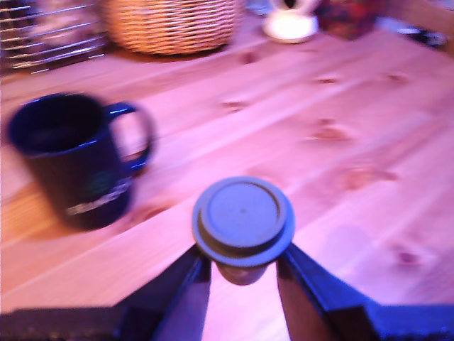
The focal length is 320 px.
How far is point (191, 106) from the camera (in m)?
0.435
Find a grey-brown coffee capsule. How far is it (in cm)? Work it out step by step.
Pixel: (243, 221)
Endpoints: (193, 211), (293, 233)
Size in the image = sqrt((293 - 193)^2 + (233 - 211)^2) = 102 px
Physical size ≈ 3.4 cm
Distance = focal length * physical size / size in the image = 320 * 3.4 / 102 = 10.7 cm
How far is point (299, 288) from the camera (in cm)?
9.3
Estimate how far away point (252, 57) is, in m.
0.540
